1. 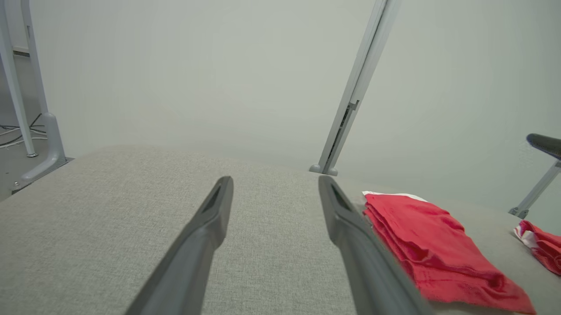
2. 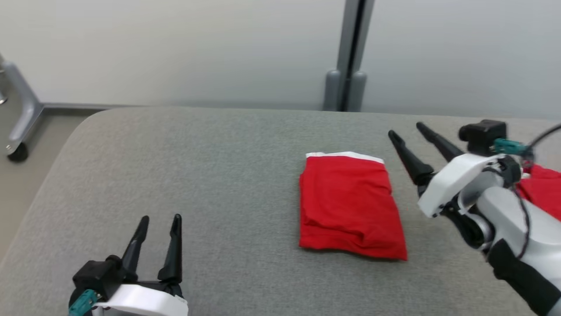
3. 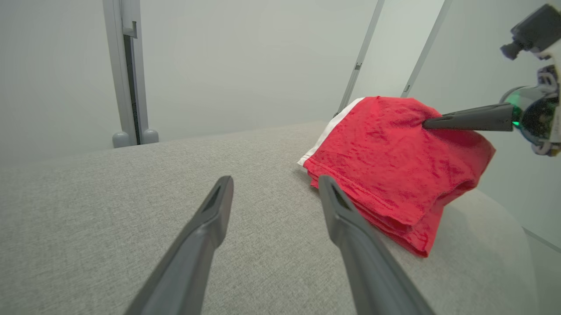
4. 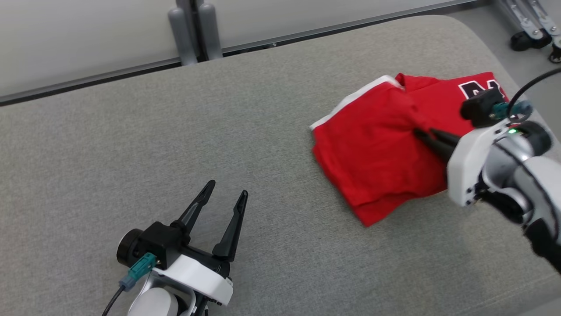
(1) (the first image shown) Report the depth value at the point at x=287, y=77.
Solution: 69.0 cm
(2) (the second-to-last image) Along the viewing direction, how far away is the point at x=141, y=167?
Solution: 25.9 cm
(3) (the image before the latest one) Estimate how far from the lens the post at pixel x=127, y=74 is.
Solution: 51.8 cm
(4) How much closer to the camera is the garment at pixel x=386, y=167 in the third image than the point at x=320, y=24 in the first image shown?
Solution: 38.0 cm
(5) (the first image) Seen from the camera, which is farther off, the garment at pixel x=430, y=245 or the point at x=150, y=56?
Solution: The point at x=150, y=56
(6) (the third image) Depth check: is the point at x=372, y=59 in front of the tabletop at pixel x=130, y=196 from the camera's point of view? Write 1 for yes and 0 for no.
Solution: 0
